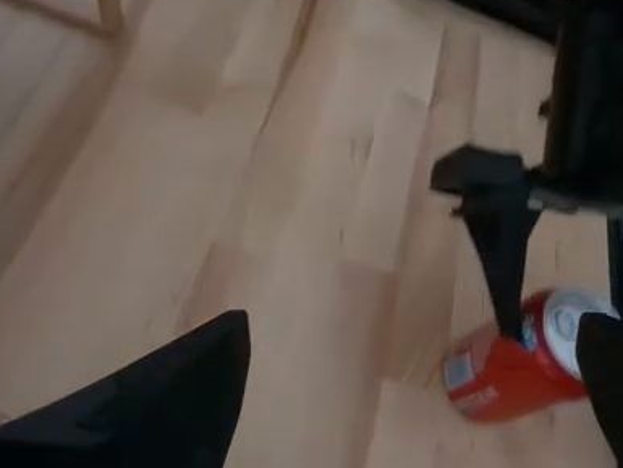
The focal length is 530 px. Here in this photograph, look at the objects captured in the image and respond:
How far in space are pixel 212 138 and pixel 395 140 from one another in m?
0.158

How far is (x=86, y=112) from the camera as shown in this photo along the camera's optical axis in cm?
41.5

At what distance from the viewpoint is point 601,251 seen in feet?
1.520

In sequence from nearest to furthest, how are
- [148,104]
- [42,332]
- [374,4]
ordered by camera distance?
1. [42,332]
2. [148,104]
3. [374,4]

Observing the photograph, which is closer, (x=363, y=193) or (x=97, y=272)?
(x=97, y=272)

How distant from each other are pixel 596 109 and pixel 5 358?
363 millimetres

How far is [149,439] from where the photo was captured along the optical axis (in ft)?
0.226

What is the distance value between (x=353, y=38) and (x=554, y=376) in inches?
14.92

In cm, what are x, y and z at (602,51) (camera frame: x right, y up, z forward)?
(15.3, 9.6, 25.9)

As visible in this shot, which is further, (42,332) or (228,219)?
(228,219)

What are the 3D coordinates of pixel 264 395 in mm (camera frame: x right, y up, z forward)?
(-30, -105, 344)

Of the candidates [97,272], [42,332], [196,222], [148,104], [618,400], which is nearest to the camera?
[618,400]

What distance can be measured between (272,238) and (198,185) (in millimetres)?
69

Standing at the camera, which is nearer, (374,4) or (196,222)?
(196,222)

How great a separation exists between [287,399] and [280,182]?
0.168 m

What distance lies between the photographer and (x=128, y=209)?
0.385m

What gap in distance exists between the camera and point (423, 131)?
18.96 inches

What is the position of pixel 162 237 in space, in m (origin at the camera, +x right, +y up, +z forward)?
(-0.102, -0.003, 0.381)

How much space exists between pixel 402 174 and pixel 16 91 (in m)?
0.299

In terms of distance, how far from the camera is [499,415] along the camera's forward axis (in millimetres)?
333

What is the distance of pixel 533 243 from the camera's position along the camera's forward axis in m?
0.449

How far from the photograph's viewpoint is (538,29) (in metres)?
0.587

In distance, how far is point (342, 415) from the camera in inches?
13.68
